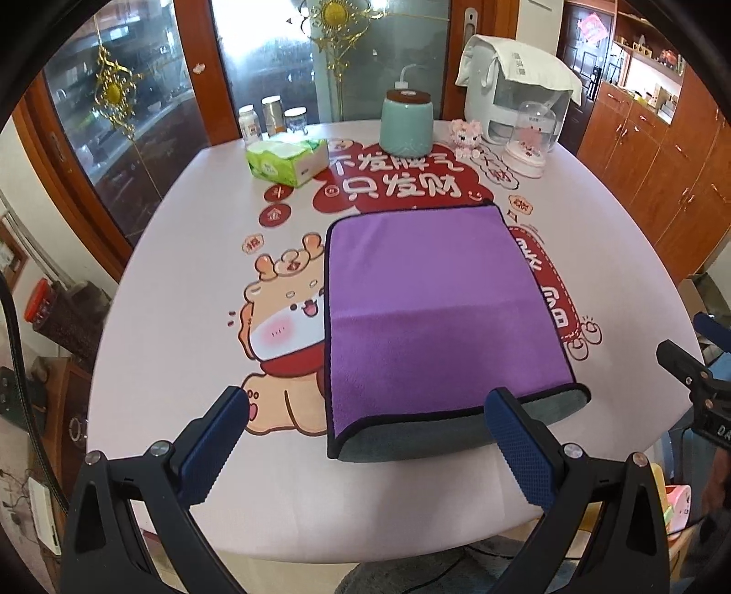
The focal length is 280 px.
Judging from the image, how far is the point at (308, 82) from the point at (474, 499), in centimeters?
That's roughly 90.9 cm.
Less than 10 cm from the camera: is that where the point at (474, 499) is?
No
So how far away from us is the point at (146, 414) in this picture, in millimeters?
The depth is 259 mm.
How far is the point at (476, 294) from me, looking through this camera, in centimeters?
I'd estimate 33.2 cm.
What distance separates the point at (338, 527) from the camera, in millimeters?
207 mm or so.
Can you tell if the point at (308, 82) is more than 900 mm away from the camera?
No
